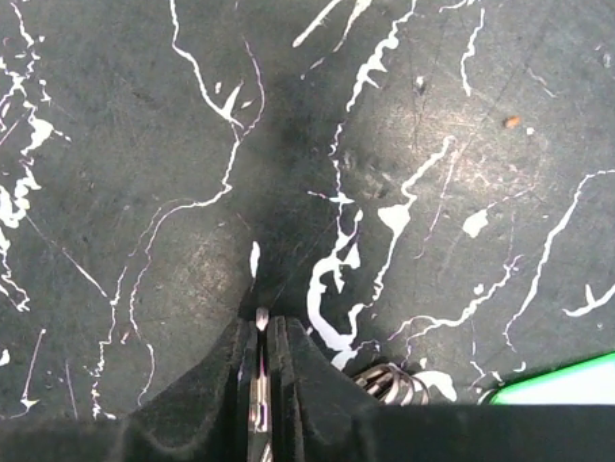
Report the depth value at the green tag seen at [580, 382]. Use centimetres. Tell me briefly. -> From the viewpoint of this photo, the green tag seen at [580, 382] is 15.0 centimetres away.
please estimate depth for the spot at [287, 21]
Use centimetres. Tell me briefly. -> From the lens, the spot at [287, 21] is about 13.2 centimetres away.
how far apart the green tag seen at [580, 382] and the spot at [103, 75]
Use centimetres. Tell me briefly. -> From the green tag seen at [580, 382] to the spot at [103, 75] it is 15.3 centimetres.
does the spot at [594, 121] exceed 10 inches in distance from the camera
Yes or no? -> No
